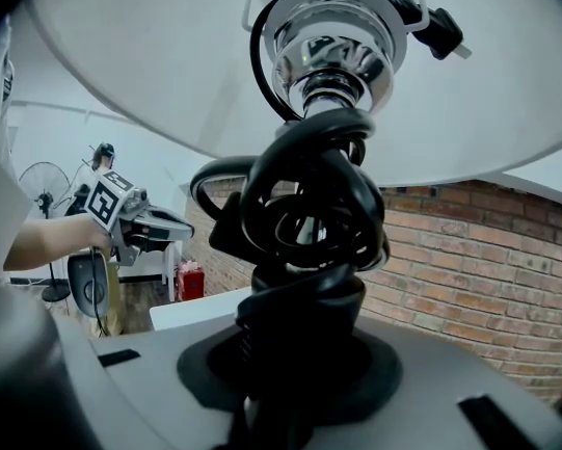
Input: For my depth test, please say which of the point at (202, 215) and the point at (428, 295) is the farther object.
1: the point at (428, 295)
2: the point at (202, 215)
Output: 2
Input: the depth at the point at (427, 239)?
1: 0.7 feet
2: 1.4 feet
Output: 2
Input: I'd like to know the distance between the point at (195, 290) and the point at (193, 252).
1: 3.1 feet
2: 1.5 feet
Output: 2
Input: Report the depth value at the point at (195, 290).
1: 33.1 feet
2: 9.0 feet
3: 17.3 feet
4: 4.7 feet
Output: 4
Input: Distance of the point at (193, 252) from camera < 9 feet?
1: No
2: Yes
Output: 2
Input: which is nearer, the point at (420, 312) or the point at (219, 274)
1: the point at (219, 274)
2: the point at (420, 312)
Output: 2
